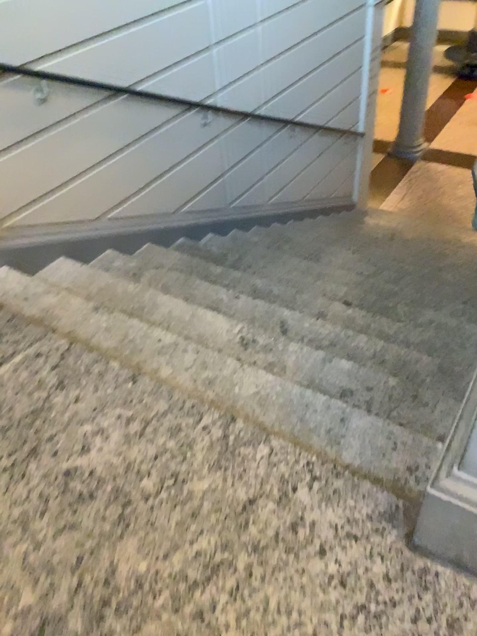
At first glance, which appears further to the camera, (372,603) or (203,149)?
(203,149)

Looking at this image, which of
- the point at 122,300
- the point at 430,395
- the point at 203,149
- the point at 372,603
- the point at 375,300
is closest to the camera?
the point at 372,603

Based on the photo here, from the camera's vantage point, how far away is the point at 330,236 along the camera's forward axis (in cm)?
493

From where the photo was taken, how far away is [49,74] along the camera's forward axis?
102 inches

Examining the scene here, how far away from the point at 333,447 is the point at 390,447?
0.18 metres

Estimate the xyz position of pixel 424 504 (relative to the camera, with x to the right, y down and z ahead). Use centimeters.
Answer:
(41, 43, 117)

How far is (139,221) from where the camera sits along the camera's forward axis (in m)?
3.47

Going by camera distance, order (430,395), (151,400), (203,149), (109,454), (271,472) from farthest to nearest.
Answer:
(203,149), (430,395), (151,400), (109,454), (271,472)

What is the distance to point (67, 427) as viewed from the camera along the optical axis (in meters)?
1.65

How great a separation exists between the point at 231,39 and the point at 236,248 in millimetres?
1468

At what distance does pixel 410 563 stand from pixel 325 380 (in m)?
0.88

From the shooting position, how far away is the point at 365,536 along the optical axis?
4.33 ft

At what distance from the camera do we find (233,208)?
4449mm

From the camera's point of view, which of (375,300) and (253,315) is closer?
(253,315)

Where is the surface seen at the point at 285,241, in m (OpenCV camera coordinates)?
(0.40, -0.58, 4.40)

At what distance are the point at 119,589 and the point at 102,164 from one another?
240cm

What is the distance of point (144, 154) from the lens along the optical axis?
335 cm

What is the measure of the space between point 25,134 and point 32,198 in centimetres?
32

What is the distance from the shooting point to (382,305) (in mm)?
3148

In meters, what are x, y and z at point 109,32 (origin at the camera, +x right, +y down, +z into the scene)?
(-0.68, -1.48, 2.82)

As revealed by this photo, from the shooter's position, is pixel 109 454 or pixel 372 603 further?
pixel 109 454

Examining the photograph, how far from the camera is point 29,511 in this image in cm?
144

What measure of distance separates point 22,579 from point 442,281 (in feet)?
11.2
